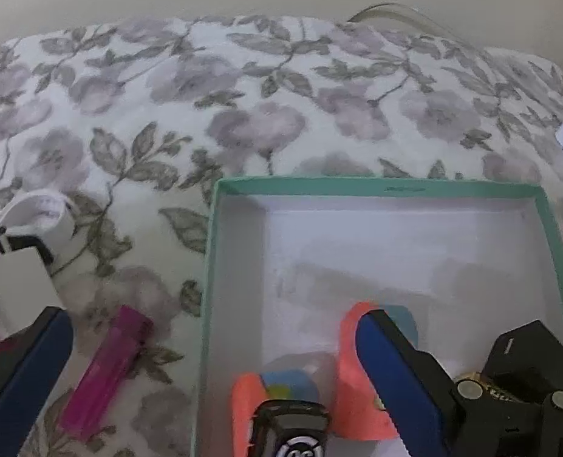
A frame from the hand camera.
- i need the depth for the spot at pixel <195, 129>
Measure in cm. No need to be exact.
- Around 26 cm.
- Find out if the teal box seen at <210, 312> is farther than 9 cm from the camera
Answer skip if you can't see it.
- Yep.
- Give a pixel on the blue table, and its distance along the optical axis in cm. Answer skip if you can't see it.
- skip
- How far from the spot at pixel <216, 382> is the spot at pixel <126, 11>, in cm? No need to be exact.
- Around 39 cm.
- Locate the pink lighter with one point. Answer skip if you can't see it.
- <107, 379>
